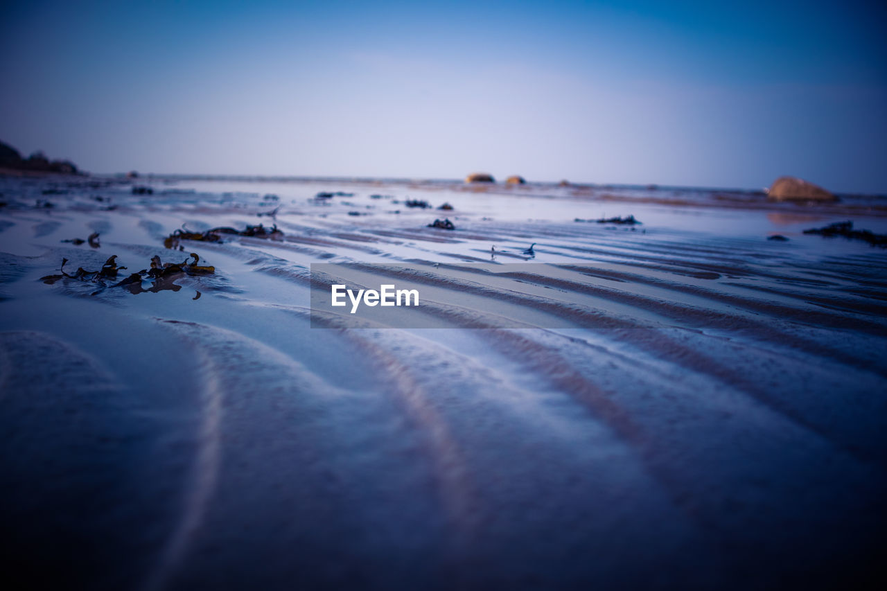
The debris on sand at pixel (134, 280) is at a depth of 115.7 cm.
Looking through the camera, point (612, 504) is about 52.6 cm away.
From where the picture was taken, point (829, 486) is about 54.3 cm away.
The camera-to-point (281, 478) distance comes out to 54.8 cm.
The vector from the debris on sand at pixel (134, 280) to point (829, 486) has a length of 132.0 cm.
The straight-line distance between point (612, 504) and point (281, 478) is 35.9 cm.
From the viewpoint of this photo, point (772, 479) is 55.1 cm away.
